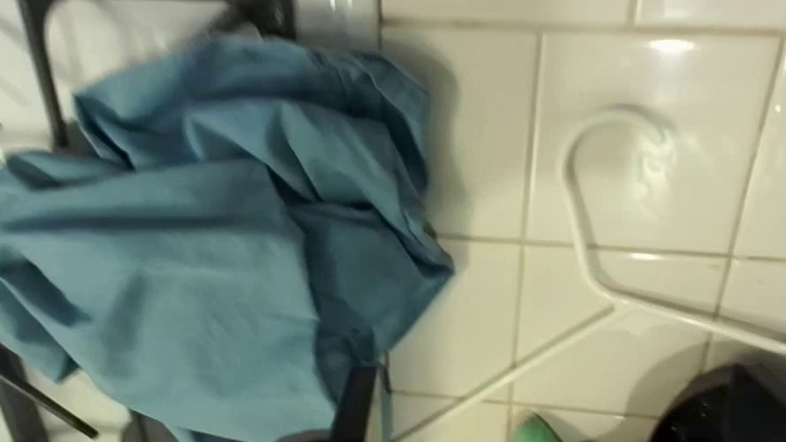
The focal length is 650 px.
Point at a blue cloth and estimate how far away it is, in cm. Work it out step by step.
Pixel: (209, 264)
Edge pixels: (93, 381), (364, 54)
Size in pixels = sqrt((364 - 93)^2 + (381 - 54)^2) = 425 px
Actual size ≈ 22.4 cm
Depth = focal length * actual size / size in pixels = 650 * 22.4 / 425 = 34.3 cm
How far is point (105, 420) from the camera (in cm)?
50.0
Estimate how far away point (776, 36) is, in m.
0.301
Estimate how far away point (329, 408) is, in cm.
34.3
